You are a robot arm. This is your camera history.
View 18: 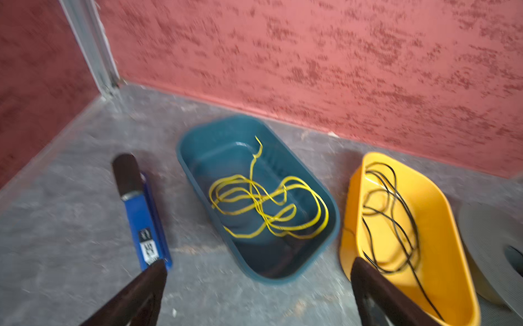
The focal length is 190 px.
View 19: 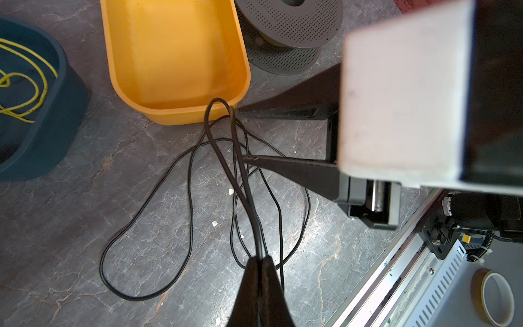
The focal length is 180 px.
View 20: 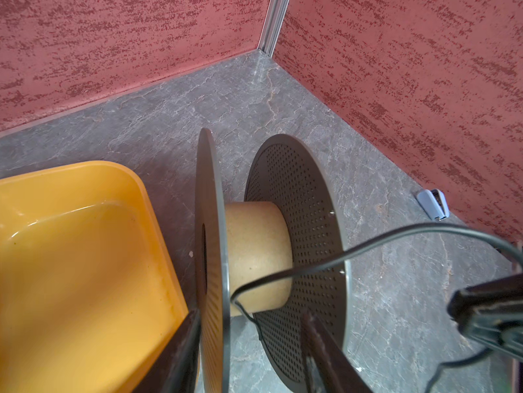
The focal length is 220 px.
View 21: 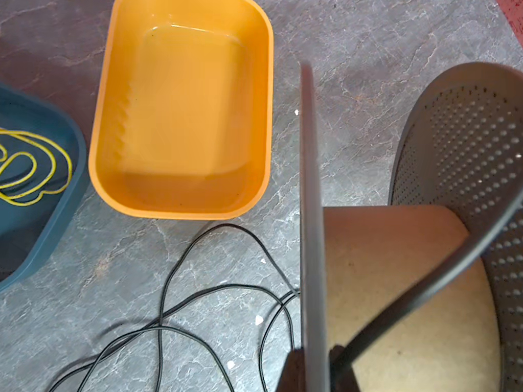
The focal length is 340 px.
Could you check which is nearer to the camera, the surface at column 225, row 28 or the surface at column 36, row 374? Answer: the surface at column 36, row 374
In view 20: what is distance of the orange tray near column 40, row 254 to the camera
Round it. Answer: 23 centimetres
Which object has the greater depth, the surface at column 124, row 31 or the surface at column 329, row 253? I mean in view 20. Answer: the surface at column 124, row 31
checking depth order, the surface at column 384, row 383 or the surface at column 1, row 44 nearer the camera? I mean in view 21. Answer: the surface at column 384, row 383
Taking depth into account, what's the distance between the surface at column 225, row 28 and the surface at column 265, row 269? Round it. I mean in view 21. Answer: 28 centimetres
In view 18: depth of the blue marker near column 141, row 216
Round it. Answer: 22 centimetres
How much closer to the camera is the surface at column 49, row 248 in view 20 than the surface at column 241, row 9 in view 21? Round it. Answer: 17 centimetres
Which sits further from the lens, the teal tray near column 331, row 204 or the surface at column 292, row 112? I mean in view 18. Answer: the surface at column 292, row 112
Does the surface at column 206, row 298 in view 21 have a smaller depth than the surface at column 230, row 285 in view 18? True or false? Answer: false
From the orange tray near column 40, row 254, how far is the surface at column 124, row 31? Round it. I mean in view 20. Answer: 32 centimetres
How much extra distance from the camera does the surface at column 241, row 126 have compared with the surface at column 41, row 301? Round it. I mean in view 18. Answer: 16 centimetres
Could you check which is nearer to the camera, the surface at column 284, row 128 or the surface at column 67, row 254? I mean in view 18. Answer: the surface at column 67, row 254
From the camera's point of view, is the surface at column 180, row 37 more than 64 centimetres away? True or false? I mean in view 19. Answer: false
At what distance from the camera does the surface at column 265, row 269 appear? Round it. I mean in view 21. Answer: 41 centimetres
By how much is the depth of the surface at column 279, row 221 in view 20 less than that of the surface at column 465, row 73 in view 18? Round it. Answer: 21 centimetres
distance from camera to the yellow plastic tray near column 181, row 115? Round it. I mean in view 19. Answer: 23 centimetres
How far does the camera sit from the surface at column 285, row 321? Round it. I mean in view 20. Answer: 18 centimetres
